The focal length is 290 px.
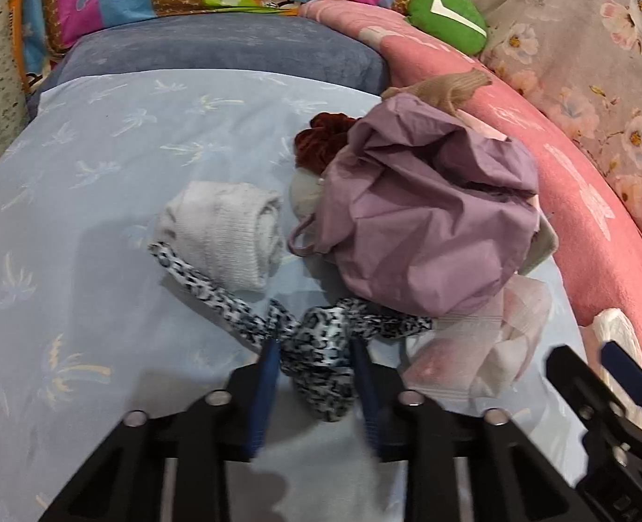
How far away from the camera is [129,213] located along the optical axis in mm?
154

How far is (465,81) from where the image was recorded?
0.13 metres

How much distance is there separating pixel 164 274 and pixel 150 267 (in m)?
0.01

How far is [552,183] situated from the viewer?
1.110 feet

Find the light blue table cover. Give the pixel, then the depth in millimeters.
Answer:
[78,255], 128 millimeters

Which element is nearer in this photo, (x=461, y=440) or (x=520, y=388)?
(x=461, y=440)

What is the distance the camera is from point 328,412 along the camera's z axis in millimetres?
112

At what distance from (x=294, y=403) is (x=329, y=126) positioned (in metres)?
0.20

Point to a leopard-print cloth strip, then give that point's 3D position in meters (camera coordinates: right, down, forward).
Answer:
(324, 353), at (0.001, 0.036, 0.108)

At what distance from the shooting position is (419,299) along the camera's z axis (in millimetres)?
112

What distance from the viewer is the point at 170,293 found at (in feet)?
0.44

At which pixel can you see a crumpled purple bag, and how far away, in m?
[427,218], 0.106 m

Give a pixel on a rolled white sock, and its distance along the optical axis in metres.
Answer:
(222,236), 0.120 metres

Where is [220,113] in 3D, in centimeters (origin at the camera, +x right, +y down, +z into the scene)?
(-9.4, -13.9, 23.3)

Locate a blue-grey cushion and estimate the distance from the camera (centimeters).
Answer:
(218, 45), 37.4 centimeters

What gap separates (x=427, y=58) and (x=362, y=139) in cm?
56.6

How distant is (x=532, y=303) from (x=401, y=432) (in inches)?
4.65

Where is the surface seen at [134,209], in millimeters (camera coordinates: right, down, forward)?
(-121, -35, 156)

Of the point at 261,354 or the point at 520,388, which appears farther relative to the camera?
the point at 520,388

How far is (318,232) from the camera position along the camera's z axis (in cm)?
14.0

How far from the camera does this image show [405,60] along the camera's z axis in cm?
50.4

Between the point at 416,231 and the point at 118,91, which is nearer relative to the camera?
the point at 416,231
